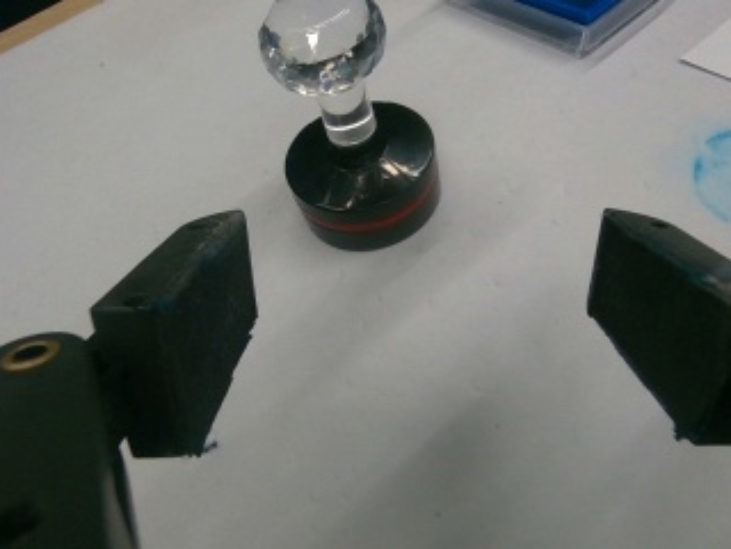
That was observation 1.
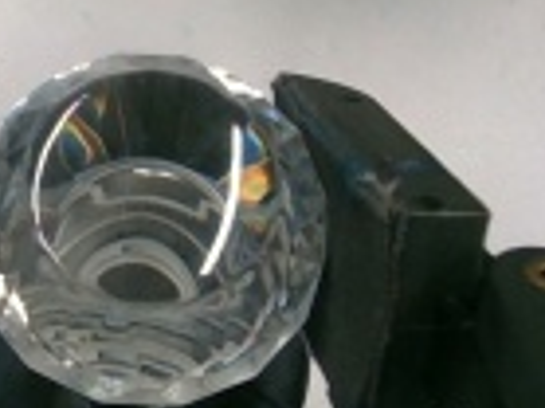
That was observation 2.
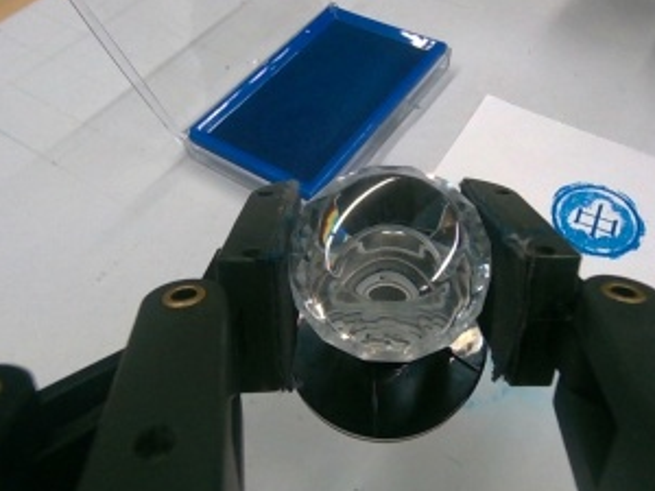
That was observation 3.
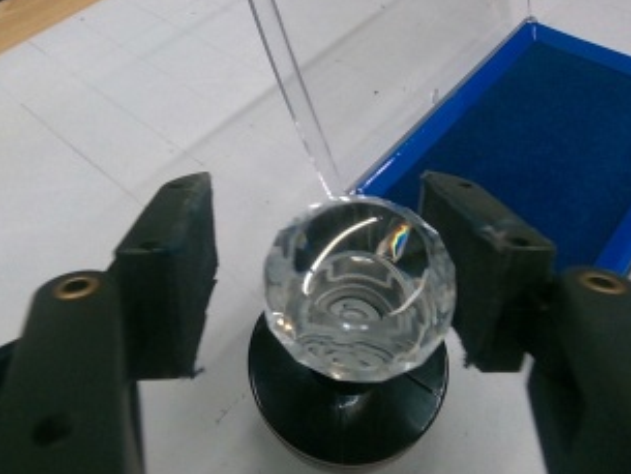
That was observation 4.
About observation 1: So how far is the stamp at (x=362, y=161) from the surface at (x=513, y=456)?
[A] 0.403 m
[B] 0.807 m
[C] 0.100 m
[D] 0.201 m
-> [C] 0.100 m
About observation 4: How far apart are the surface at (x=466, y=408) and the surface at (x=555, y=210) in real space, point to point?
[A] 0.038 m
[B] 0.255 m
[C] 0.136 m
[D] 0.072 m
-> [D] 0.072 m
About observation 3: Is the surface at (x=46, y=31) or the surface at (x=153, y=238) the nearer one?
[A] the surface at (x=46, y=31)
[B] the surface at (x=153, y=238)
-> [B] the surface at (x=153, y=238)
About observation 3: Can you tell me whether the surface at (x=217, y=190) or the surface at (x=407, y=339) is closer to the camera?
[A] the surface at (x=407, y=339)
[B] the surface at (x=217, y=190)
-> [A] the surface at (x=407, y=339)
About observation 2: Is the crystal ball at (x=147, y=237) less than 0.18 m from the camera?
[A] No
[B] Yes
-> [B] Yes
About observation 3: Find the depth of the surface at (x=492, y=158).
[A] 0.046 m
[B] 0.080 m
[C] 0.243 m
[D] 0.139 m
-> [C] 0.243 m
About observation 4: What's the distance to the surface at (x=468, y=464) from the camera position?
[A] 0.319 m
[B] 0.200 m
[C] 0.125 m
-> [C] 0.125 m
